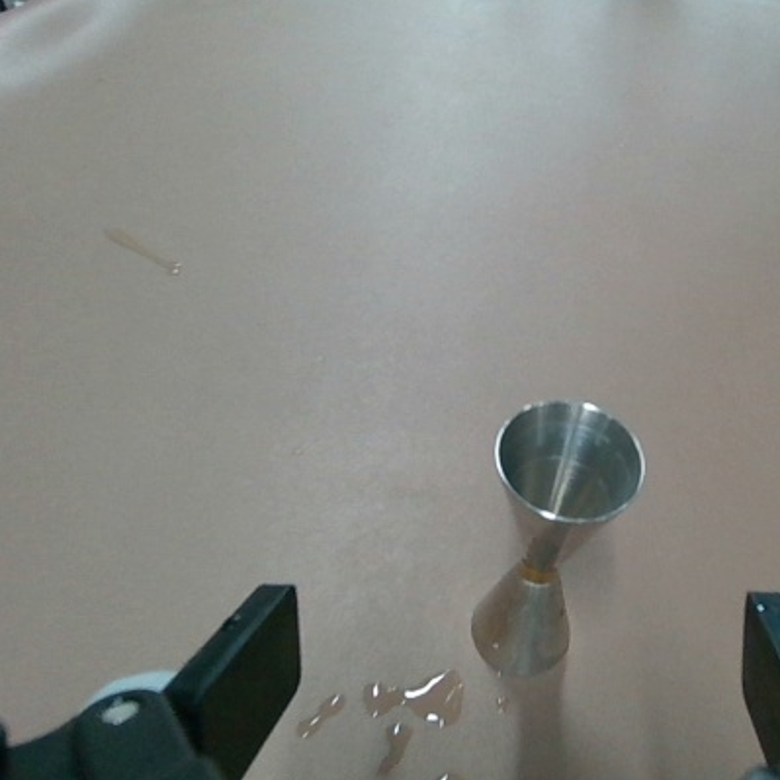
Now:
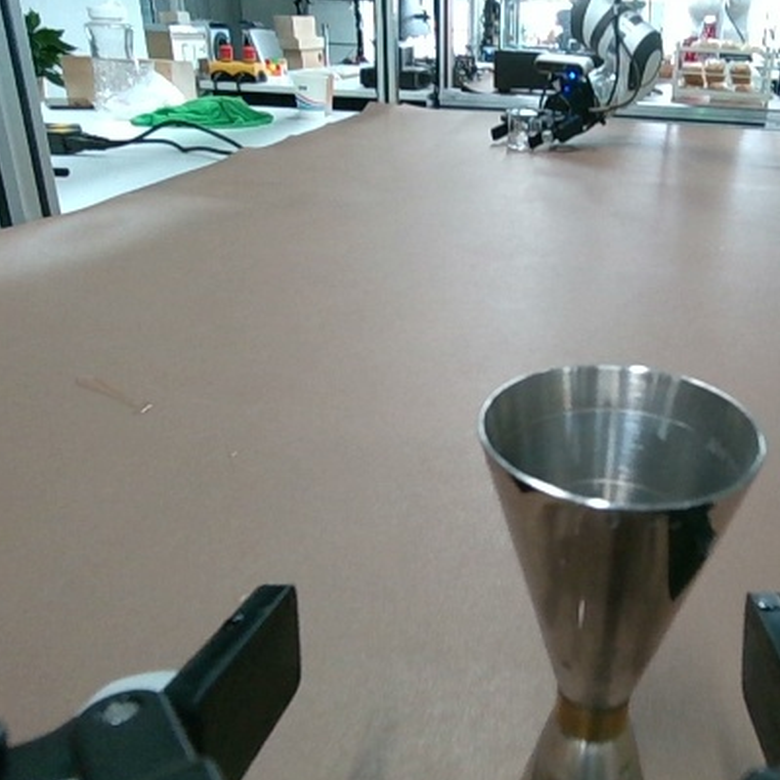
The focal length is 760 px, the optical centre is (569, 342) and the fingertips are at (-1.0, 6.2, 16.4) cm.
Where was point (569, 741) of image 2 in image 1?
[523, 580]
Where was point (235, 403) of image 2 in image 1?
[252, 267]
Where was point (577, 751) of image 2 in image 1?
[528, 586]
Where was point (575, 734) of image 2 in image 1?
[527, 578]
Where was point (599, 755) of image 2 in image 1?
[544, 592]
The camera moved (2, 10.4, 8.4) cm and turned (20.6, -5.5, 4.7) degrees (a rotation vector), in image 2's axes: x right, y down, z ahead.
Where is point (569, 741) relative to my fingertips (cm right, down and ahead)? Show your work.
In image 1: (523, 580)
Lens distortion: small
Corrected for the turn = (523, 580) rotated by (-20.6, 5.5, -4.7) degrees = (632, 936)
Shift in y = 936 - 741 = 195 px
Pixels from centre = 936 - 342 = 594 px
Depth = (focal length · move down - pixels from centre · move ahead) / shift = (760 · 10.4 - 594 · 8.4) / 195 = (7904 - 4989.6) / 195 = 2914.4 / 195 = 14.9 cm
Right of the camera = (x - centre x) · depth / focal length = (569 - 569) · 14.9 / 760 = 0.0 cm
Down from the camera = (y - centre y) · depth / focal length = (741 - 342) · 14.9 / 760 = 7.8 cm
Offset = (right, down, depth) - fingertips = (0.0, 7.8, 14.9) - (-1.0, 6.2, 16.4) = (1.0, 1.6, -1.5) cm
Between the fingers? maybe
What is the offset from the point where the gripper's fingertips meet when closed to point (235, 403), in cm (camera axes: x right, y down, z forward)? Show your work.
In image 1: (252, 267)
Lens distortion: small
Corrected for the turn = (252, 267) rotated by (-20.6, 5.5, -4.7) degrees = (332, 567)
Shift in y = 567 - 403 = 164 px
Pixels from centre = 567 - 342 = 225 px
Depth = (focal length · move down - pixels from centre · move ahead) / shift = (760 · 10.4 - 225 · 8.4) / 164 = (7904 - 1890) / 164 = 6014 / 164 = 36.7 cm
Right of the camera = (x - centre x) · depth / focal length = (235 - 569) · 36.7 / 760 = -16.1 cm
Down from the camera = (y - centre y) · depth / focal length = (403 - 342) · 36.7 / 760 = 2.9 cm
Offset = (right, down, depth) - fingertips = (-16.1, 2.9, 36.7) - (-1.0, 6.2, 16.4) = (-15.1, -3.3, 20.3) cm
Between the fingers? no
